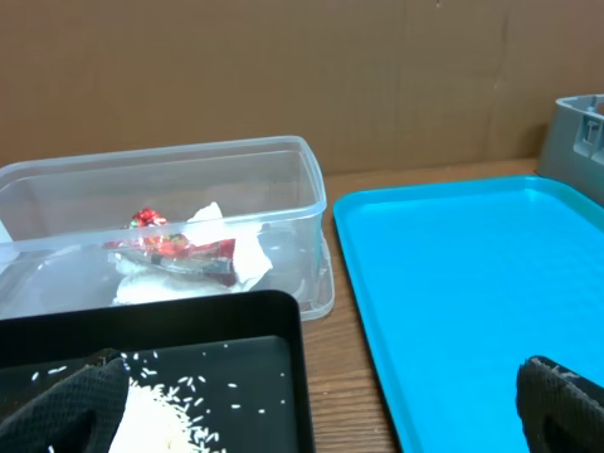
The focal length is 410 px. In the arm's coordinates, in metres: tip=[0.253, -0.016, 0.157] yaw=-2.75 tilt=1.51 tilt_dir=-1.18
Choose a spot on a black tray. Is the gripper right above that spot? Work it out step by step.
Black tray: pixel (224, 339)
Where the gripper would land: below the picture
Gap right in the picture ~ -0.086 m
Gap up in the picture ~ 0.177 m
Picture right, in the arm's axes = (cos(yaw), sin(yaw)) = (cos(-2.75), sin(-2.75)) = (-0.924, -0.382)
Picture up, in the arm's axes = (-sin(yaw), cos(yaw)) = (0.382, -0.924)
Move = gap right * picture right + gap up * picture up = -0.086 * (-0.924, -0.382) + 0.177 * (0.382, -0.924) = (0.147, -0.131) m
Goal = tip + move = (0.253, -0.016) + (0.147, -0.131) = (0.400, -0.147) m
Length of the move = sqrt(0.147**2 + (-0.131)**2) = 0.197 m
Lined up (within 0.02 m)? 0.197 >= 0.02, so no
